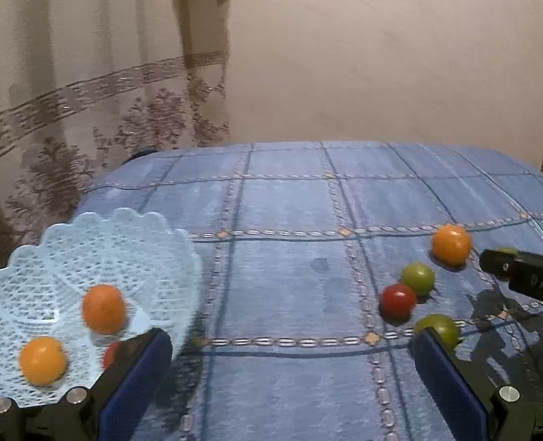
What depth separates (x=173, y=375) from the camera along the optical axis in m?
0.183

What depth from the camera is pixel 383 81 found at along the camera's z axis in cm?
101.7

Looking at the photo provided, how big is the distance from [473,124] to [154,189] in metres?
1.252

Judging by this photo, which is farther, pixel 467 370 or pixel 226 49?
pixel 226 49

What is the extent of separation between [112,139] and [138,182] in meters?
0.227

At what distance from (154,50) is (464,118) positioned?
1.162 metres

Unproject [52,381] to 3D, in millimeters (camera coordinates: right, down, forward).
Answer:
(-170, 115, 160)

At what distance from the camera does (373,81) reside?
3.355 ft

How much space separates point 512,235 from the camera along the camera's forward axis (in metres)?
0.278

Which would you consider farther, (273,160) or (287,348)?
(273,160)

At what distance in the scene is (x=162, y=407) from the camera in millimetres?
161

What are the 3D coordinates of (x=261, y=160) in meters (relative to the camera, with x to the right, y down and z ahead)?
(-0.016, -0.094, 0.471)

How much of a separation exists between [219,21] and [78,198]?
867mm

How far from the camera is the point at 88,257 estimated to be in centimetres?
25.7

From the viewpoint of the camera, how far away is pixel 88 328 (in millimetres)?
212

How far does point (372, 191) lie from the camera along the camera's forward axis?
37.7 centimetres

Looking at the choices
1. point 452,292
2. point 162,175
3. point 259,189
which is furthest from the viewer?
point 162,175

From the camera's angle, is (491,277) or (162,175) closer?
(491,277)

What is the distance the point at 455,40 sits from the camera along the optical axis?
874 millimetres

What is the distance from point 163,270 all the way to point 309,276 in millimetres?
126

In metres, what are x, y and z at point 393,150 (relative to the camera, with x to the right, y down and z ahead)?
(0.217, -0.130, 0.506)

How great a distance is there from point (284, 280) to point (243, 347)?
0.249 ft

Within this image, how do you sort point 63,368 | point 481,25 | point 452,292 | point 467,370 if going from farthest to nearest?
point 481,25, point 452,292, point 63,368, point 467,370
